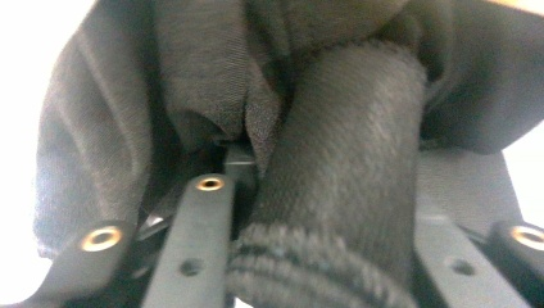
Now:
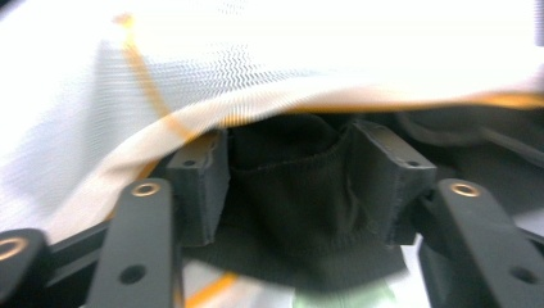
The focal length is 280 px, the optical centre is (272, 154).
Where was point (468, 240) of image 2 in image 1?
on the gripper
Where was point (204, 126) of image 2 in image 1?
out of view
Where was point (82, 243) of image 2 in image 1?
on the gripper
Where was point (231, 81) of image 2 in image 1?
out of view
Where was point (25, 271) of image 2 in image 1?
on the gripper
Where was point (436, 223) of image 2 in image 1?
on the gripper
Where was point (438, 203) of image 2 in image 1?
on the gripper
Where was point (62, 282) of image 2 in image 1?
on the gripper
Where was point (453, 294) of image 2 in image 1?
on the gripper
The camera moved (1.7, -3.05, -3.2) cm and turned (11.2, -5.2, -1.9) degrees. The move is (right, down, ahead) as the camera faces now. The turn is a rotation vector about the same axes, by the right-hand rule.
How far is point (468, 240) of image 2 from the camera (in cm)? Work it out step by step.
Same point in image 1: it moves with the camera, so can't triangulate
Depth ≈ 5.6 cm
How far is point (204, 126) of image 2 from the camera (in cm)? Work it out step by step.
Same point in image 1: out of view, so can't triangulate
Depth ≈ 10.4 cm
